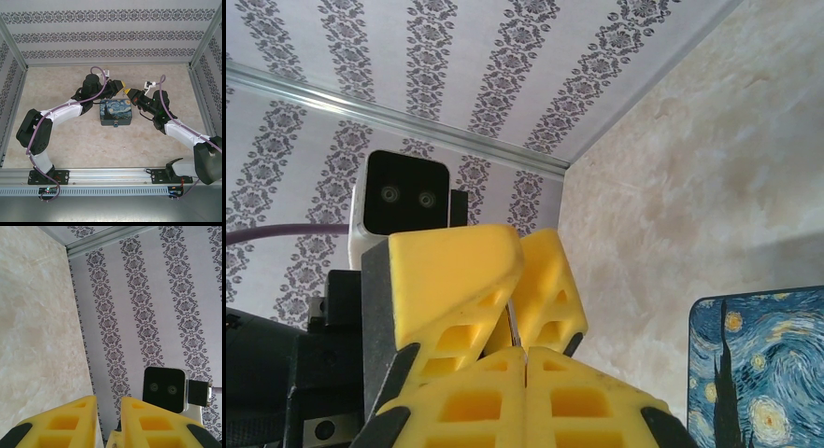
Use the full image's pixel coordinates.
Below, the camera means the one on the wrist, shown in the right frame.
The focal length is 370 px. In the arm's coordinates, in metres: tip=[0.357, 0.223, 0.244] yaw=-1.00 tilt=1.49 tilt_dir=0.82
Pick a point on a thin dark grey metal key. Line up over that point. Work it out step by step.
Thin dark grey metal key: pixel (513, 327)
Going straight down, the gripper lands at: (527, 366)
Gap right in the image: about -0.016 m
Gap up in the image: about 0.022 m
Image right, in the arm's axes = (cos(yaw), sin(yaw)) = (cos(-1.00), sin(-1.00)) = (0.540, -0.841)
Image up, in the arm's axes = (-sin(yaw), cos(yaw)) = (0.841, 0.540)
Move = gap right * image right + gap up * image up = -0.016 * (0.540, -0.841) + 0.022 * (0.841, 0.540) = (0.010, 0.025) m
Goal = tip + move = (0.357, 0.223) + (0.010, 0.025) = (0.367, 0.248) m
Distance to move = sqrt(0.010^2 + 0.025^2) = 0.027 m
Lined up already (within 0.02 m)? 0.027 >= 0.02, so no
